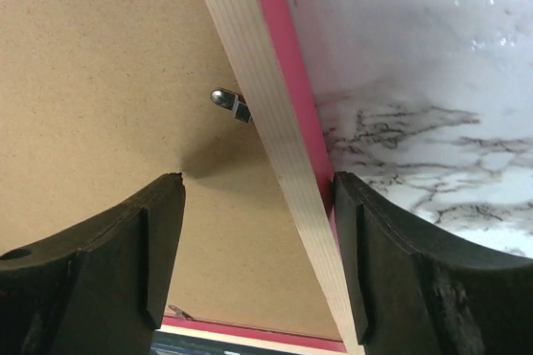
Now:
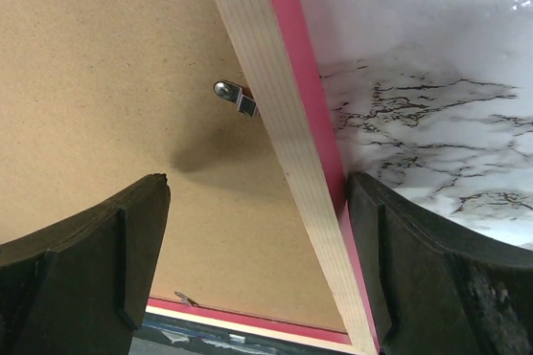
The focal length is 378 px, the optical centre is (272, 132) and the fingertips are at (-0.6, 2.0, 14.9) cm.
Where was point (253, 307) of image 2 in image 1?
[248, 318]
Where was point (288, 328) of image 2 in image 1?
[283, 338]
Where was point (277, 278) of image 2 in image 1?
[272, 287]
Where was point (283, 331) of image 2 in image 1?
[278, 341]
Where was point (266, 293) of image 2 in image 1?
[261, 302]
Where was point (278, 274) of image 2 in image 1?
[273, 282]
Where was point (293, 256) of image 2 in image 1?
[288, 263]
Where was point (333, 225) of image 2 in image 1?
[324, 228]
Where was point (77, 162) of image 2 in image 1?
[73, 173]
